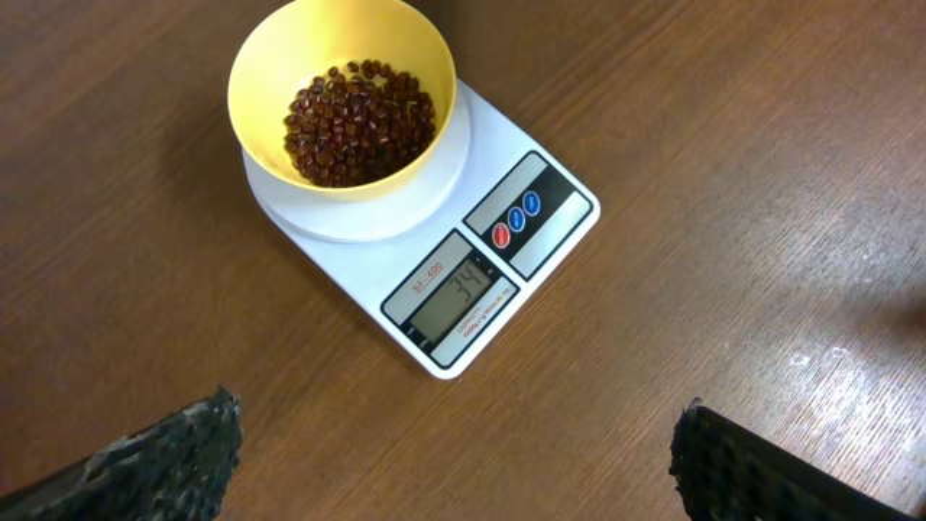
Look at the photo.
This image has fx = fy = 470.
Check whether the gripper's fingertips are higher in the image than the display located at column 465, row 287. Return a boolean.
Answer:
false
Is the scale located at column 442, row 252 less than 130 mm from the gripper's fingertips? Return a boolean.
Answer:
false
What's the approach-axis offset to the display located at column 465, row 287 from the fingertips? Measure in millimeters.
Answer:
180 mm
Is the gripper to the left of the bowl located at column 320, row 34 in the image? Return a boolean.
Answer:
false
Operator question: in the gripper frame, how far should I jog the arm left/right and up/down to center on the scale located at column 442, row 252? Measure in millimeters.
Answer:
left: 13 mm, down: 50 mm
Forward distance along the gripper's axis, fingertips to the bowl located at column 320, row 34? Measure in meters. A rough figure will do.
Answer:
0.24 m
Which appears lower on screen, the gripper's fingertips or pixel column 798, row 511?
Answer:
pixel column 798, row 511
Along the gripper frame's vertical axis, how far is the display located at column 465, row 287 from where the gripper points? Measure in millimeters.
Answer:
down: 68 mm
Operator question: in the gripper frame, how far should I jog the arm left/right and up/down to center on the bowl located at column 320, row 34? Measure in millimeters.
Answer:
left: 84 mm, up: 72 mm
